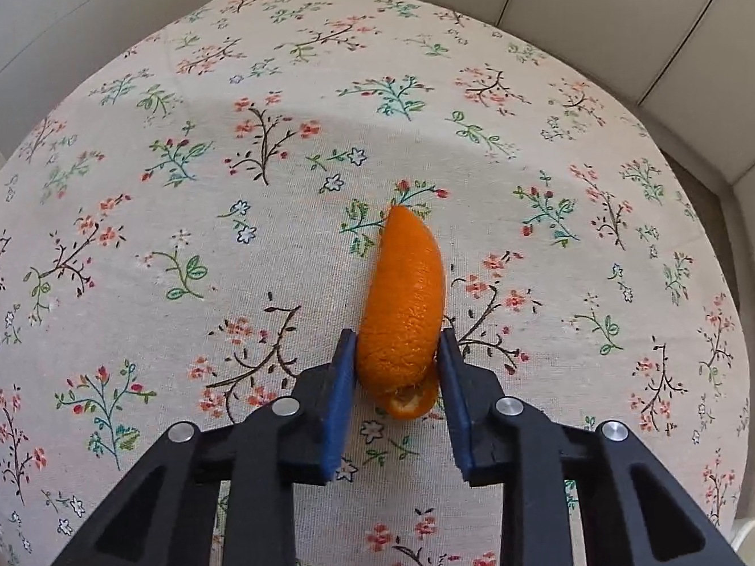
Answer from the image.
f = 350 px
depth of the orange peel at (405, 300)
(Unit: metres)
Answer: Roughly 0.116 m.
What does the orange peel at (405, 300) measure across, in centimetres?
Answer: Approximately 2.8 cm.
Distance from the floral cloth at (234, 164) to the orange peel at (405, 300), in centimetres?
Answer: approx 11.2 cm
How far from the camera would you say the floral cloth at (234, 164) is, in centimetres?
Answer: 15.9 cm or so.
